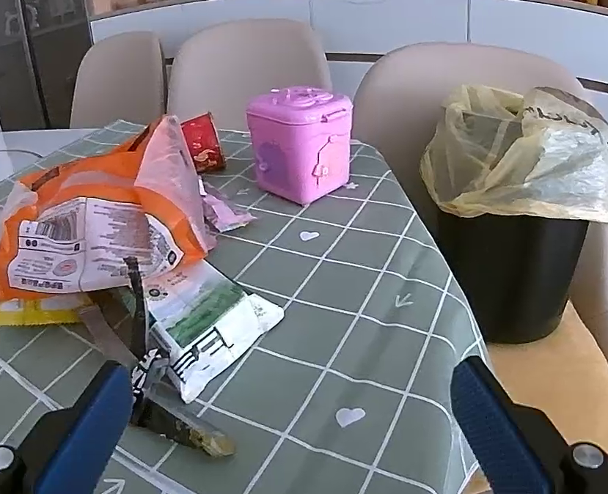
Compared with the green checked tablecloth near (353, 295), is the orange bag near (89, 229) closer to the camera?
Yes.
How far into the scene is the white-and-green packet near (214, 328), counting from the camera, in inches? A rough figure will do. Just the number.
10
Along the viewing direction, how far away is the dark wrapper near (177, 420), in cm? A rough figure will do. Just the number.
20
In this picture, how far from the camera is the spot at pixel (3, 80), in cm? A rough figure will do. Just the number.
165
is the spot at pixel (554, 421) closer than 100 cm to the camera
Yes.
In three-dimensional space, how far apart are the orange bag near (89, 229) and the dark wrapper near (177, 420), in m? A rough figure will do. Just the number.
0.12
